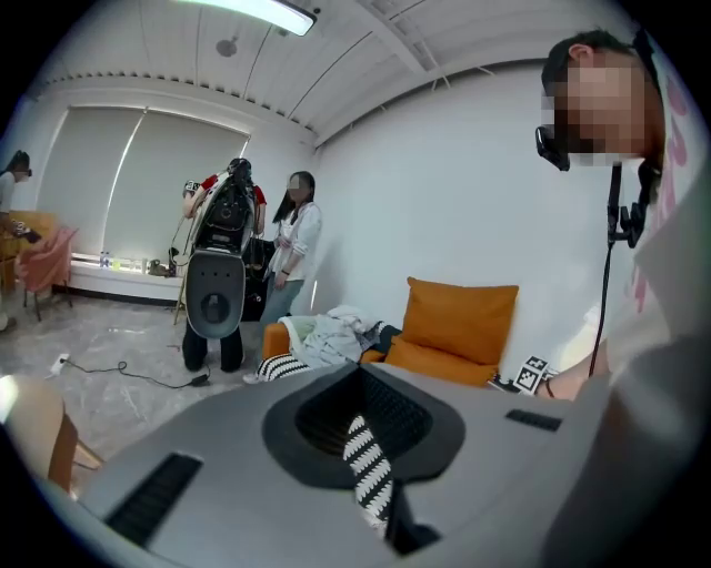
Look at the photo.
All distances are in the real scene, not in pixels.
| distance from point (x=442, y=338) to point (x=410, y=160) | 122cm |
| point (x=410, y=160) vs point (x=460, y=264) closest | point (x=460, y=264) |
| point (x=442, y=338) observed depth | 67cm |
| point (x=246, y=330) camera range | 165cm |
| excess range of point (x=330, y=222) relative to point (x=403, y=232) | 64cm |
| 3D distance between point (x=403, y=232) and point (x=364, y=292) | 52cm |
| point (x=364, y=292) observed depth | 126cm |
| real distance point (x=460, y=264) to point (x=246, y=330) | 207cm |
